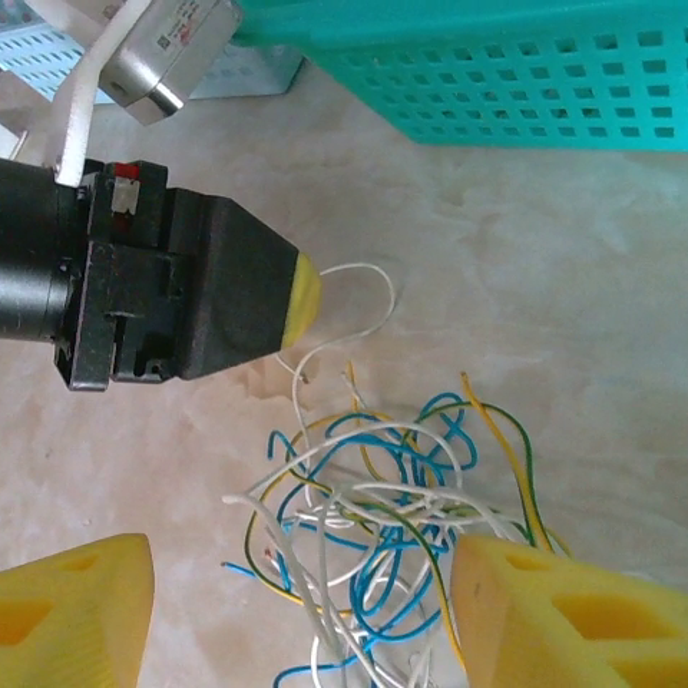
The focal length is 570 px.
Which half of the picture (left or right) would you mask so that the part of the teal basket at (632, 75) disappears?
Right
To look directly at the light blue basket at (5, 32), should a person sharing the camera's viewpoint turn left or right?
Left
